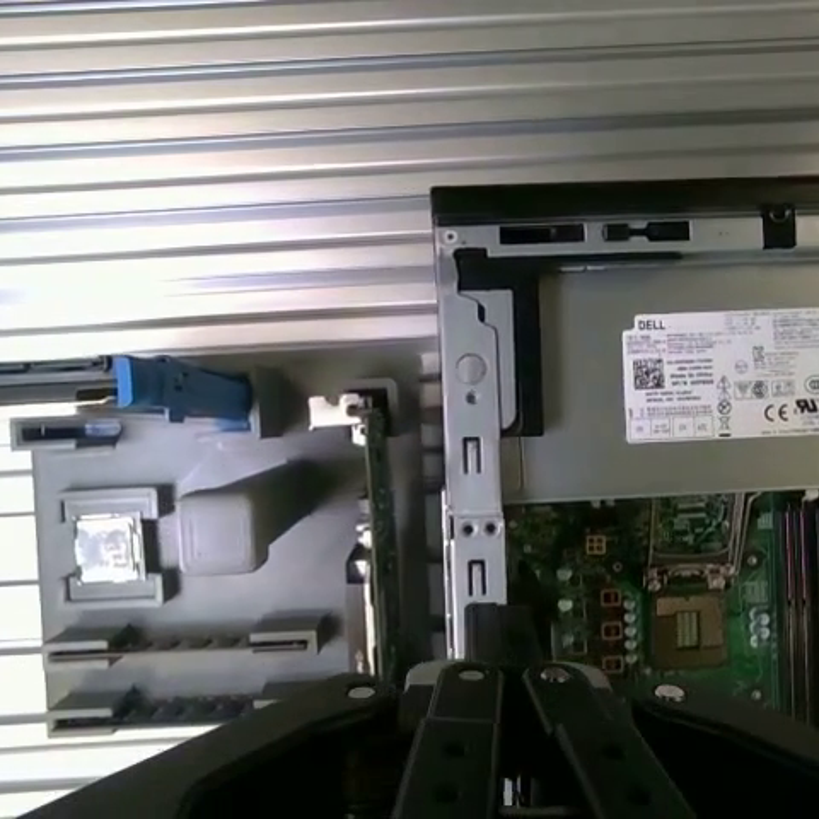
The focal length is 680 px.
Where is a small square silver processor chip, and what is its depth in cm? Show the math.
Position in the image: (106, 538)
Opposite edges: (75, 549), (142, 549)
Span in the image = 142 - 75 = 67 px
Physical span ≈ 3.5 cm
Distance from the camera = focal length · physical span / span in the image = 680 · 3.5 / 67 = 35.5 cm
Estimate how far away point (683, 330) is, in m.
0.225
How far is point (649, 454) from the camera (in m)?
0.225
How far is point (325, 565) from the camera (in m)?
0.371
